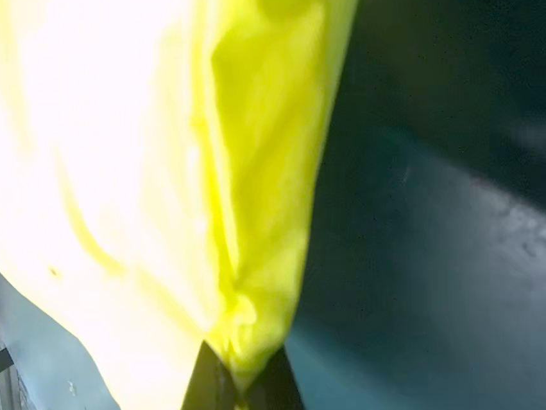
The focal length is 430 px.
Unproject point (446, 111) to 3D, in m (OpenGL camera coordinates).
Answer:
(0.047, 0.025, -0.123)

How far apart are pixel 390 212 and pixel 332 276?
0.122ft

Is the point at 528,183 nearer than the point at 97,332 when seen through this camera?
Yes

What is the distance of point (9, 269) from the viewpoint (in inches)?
7.56

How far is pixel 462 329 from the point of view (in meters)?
0.14

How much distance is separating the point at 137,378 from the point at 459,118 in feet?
0.43

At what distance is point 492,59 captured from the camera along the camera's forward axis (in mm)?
112

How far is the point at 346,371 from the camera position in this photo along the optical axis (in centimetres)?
18.3

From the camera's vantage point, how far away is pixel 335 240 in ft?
0.54

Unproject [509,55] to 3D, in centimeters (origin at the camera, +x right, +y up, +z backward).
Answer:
(5.7, 3.5, -10.9)

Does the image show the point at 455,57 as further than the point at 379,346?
No

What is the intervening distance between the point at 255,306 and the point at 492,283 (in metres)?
0.08

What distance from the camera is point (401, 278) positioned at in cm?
15.2

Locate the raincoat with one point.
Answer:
[140, 57]

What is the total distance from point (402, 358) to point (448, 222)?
5.3 centimetres

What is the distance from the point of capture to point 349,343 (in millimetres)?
177

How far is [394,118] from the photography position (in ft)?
0.43
